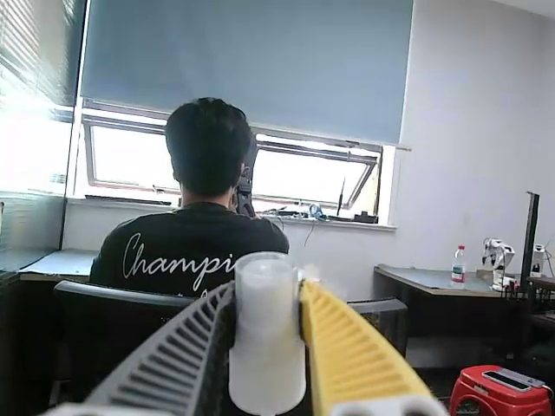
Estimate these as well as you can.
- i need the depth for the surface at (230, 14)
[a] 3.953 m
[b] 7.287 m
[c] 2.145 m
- c
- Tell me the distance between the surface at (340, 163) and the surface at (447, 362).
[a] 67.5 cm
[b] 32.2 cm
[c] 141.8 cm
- c
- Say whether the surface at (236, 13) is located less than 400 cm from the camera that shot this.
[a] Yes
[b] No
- a
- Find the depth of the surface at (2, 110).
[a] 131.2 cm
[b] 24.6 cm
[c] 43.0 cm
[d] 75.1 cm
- a
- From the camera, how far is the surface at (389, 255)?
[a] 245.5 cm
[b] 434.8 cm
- a
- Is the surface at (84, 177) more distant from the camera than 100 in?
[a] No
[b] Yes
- a
